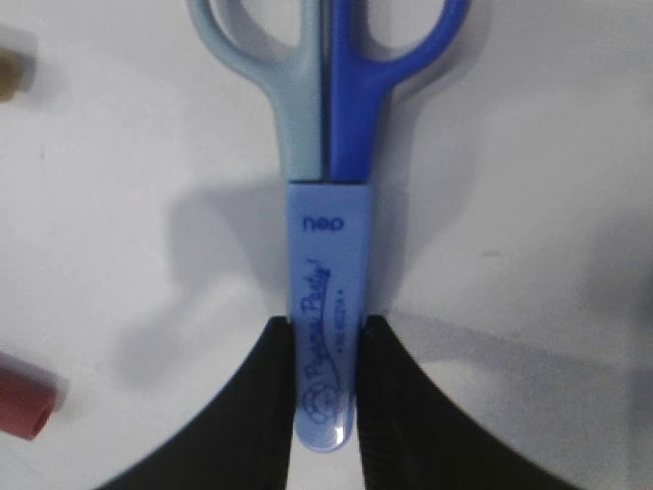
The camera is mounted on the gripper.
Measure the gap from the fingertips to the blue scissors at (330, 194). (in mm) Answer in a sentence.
Measured from the fingertips, the blue scissors at (330, 194) is 38 millimeters away.
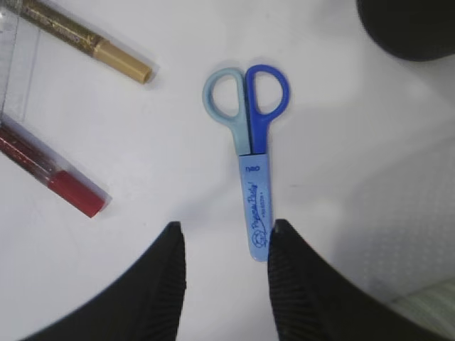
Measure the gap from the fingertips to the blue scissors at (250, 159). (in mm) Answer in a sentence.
Measured from the fingertips, the blue scissors at (250, 159) is 98 millimeters away.
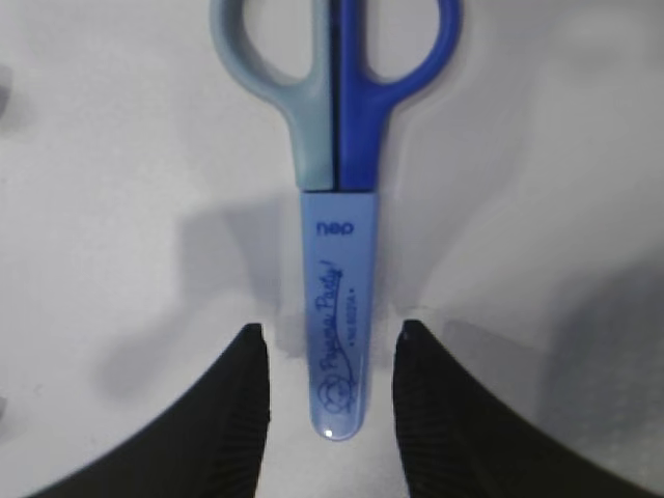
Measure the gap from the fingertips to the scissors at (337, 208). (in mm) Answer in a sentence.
Measured from the fingertips, the scissors at (337, 208) is 31 millimeters away.
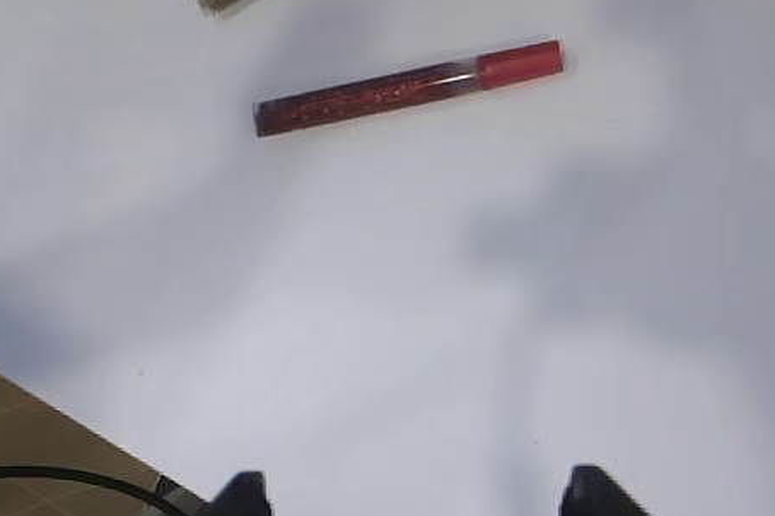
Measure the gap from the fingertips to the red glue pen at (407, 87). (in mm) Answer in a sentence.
Measured from the fingertips, the red glue pen at (407, 87) is 253 millimeters away.
